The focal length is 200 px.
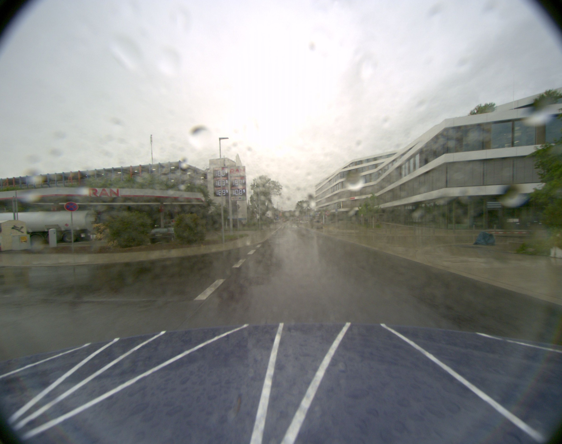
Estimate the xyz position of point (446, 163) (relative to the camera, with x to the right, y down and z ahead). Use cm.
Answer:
(2063, -757, 2470)

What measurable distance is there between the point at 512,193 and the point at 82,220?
47267 millimetres

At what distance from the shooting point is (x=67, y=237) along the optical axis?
795 inches

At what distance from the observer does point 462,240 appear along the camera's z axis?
14017 millimetres

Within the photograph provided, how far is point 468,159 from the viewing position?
77.4ft

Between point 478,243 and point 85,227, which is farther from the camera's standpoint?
point 85,227

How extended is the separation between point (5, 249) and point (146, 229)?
987 centimetres

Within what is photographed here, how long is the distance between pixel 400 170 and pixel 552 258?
41.8 meters

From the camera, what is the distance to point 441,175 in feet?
86.0

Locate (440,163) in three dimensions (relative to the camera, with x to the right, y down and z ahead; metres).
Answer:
(20.46, -7.79, 25.48)

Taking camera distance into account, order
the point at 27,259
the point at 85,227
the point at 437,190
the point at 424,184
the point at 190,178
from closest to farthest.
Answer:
the point at 27,259 → the point at 85,227 → the point at 437,190 → the point at 424,184 → the point at 190,178

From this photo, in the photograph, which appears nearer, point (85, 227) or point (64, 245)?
point (64, 245)

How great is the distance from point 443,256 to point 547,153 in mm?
6564

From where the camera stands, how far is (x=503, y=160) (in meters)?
23.0

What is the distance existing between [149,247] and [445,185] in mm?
32999

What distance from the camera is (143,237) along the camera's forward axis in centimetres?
1377

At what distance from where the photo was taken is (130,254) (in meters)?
11.6

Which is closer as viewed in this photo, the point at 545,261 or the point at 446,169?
the point at 545,261

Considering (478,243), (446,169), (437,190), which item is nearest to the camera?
(478,243)

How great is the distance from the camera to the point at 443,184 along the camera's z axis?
84.5ft

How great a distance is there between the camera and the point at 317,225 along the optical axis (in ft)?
120

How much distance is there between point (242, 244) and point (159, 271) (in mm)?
8079

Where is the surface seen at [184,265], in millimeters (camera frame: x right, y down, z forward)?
(-6904, 2925, 13906)
